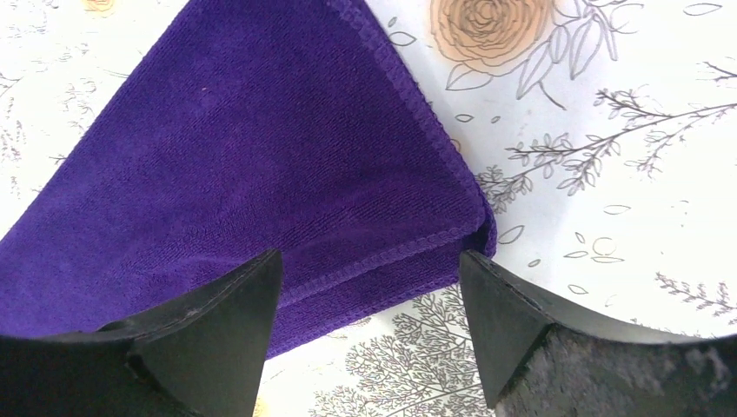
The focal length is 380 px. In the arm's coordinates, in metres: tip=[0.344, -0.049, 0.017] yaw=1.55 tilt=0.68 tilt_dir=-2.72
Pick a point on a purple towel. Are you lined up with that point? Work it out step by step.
Purple towel: at (264, 143)
Going straight down, the gripper lands at: (377, 248)
Offset right in the picture ≈ -0.053 m
Offset up in the picture ≈ 0.042 m
Picture right, in the arm's axes = (cos(yaw), sin(yaw)) = (cos(1.55), sin(1.55)) = (0.021, 1.000)
Picture up, in the arm's axes = (-sin(yaw), cos(yaw)) = (-1.000, 0.021)
Move = offset right * picture right + offset up * picture up = -0.053 * (0.021, 1.000) + 0.042 * (-1.000, 0.021) = (-0.043, -0.052) m
New position = tip + move = (0.344, -0.049) + (-0.043, -0.052) = (0.301, -0.101) m
Length of the move = sqrt((-0.043)^2 + (-0.052)^2) = 0.067 m
Lined up (within 0.02 m)? 0.067 >= 0.02, so no
